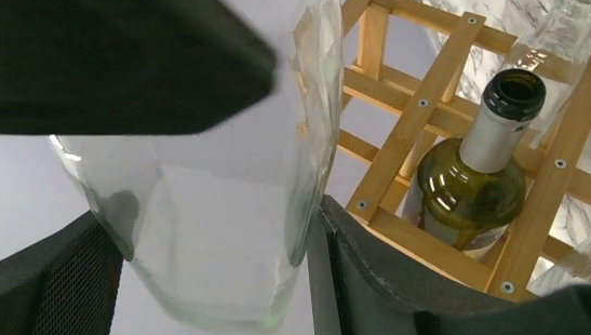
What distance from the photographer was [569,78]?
0.36m

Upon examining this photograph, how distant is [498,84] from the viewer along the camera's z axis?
0.26m

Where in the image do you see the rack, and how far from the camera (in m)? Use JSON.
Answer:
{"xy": [425, 120], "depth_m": 0.382}

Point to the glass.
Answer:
(209, 206)

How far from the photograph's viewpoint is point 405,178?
39.5 centimetres

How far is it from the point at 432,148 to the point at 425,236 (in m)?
0.07

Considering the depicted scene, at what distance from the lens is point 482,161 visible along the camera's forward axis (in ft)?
1.00

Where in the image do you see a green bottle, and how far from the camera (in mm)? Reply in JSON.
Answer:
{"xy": [473, 179], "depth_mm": 323}

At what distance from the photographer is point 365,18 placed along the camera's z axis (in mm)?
473

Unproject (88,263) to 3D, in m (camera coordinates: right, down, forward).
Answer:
(-0.045, 0.021, 0.098)

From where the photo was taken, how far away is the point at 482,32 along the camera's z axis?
433 millimetres

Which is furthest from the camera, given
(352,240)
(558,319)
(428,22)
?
(428,22)

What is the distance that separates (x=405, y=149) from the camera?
37.1 centimetres

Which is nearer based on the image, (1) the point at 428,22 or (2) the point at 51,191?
(1) the point at 428,22

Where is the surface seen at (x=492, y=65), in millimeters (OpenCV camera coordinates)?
(235, -124, 591)

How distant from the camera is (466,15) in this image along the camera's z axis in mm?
436

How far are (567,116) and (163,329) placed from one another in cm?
51.5

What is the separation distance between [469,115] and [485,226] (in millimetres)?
106

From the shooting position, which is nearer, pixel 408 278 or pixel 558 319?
pixel 558 319

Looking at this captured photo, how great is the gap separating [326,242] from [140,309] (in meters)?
0.58
